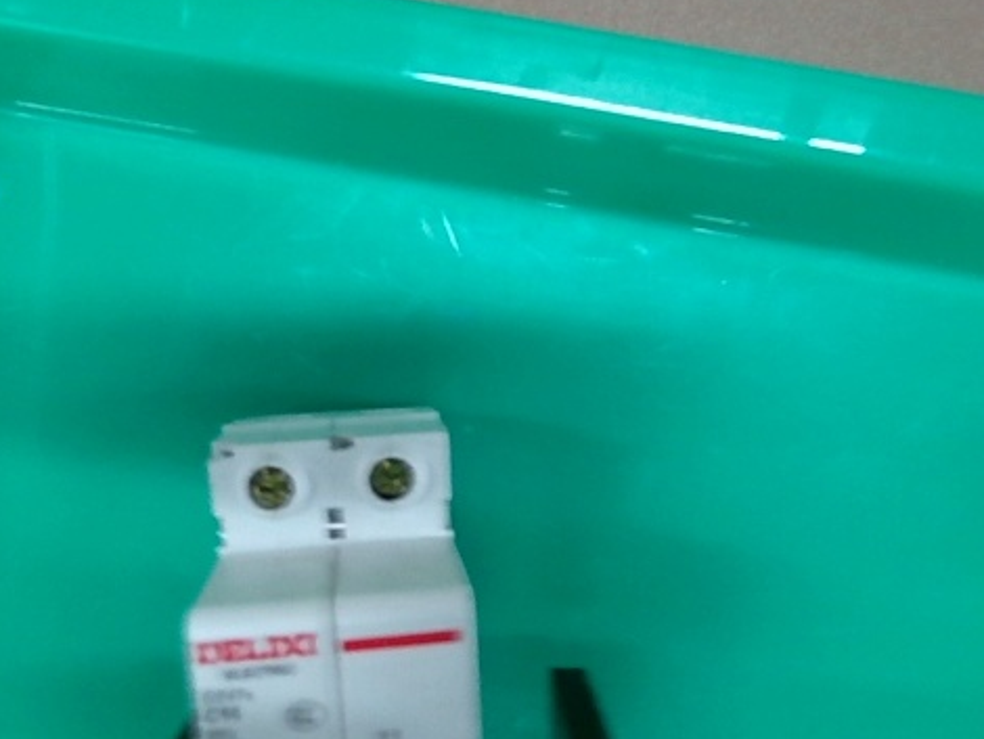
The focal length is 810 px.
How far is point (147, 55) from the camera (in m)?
0.130
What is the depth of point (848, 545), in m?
0.164
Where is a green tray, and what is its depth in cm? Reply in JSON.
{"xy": [723, 325], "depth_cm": 15.9}
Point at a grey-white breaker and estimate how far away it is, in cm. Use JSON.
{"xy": [329, 599], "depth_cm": 11.6}
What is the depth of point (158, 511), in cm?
17.0
